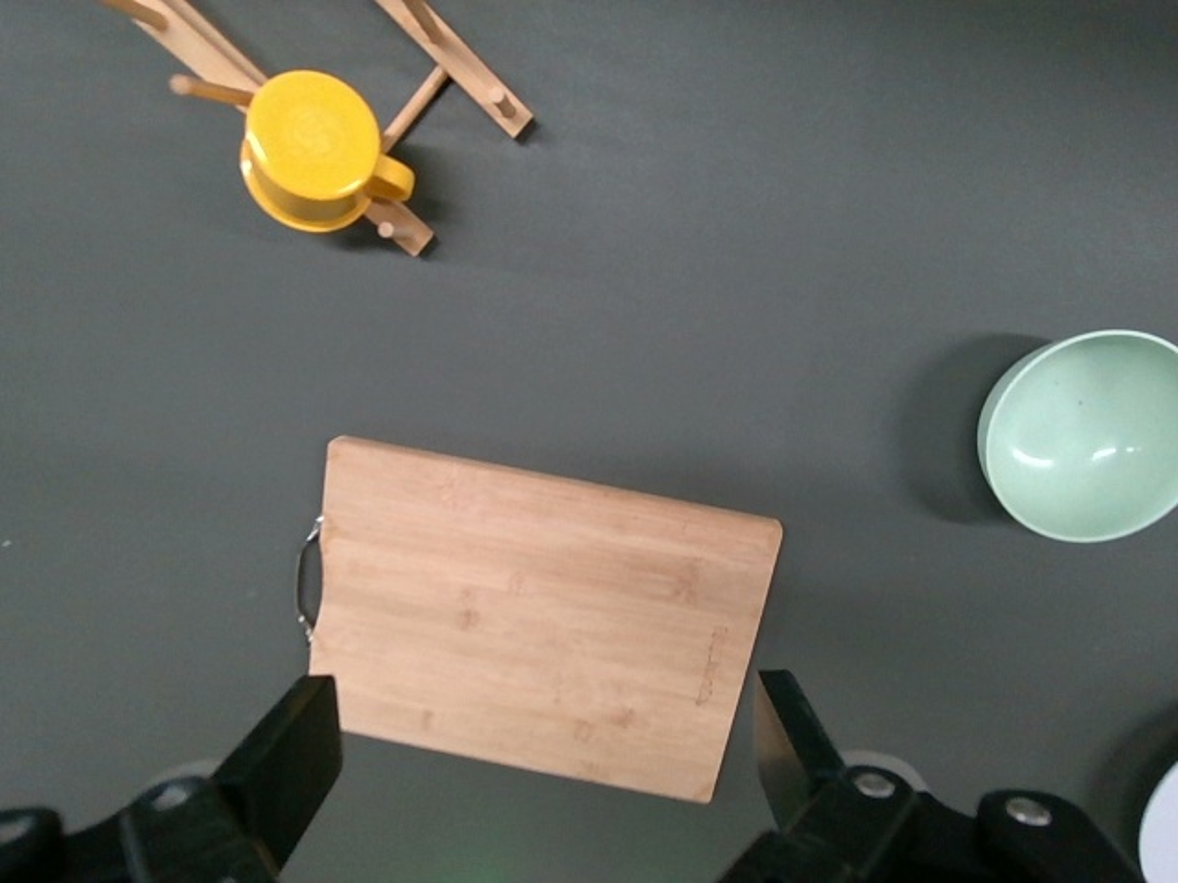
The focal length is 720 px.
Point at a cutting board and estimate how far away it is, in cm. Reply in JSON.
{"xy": [518, 617], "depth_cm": 53.4}
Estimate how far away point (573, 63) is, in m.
0.45
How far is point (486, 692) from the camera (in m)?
0.55
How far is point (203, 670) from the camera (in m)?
0.58
